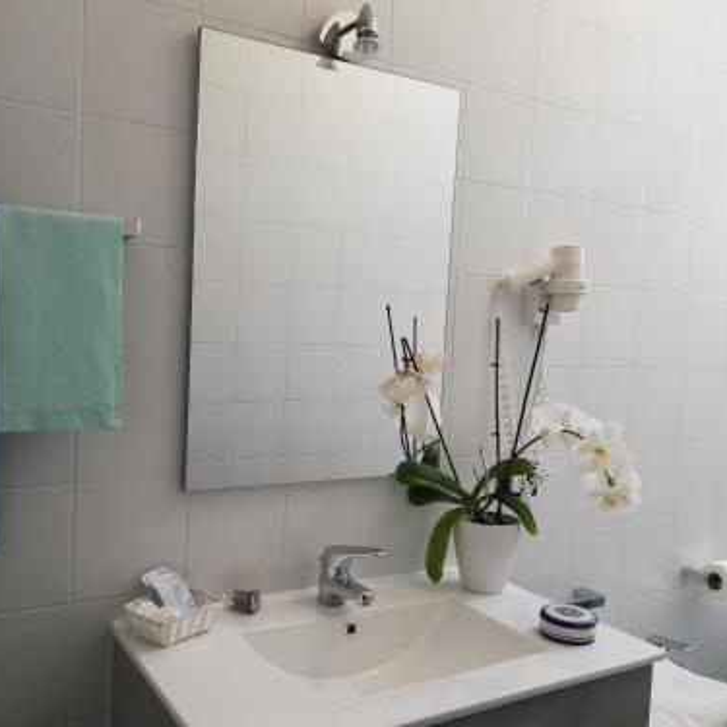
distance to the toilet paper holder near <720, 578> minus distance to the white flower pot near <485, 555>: 1.6 feet.
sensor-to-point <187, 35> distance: 5.6 feet.
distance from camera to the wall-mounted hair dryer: 6.7 feet.
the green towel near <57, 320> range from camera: 5.1 feet.
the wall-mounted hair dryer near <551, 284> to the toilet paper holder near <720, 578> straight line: 2.8 feet.
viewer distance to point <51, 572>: 5.5 feet.
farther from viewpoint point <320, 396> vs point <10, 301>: Point <320, 396>.
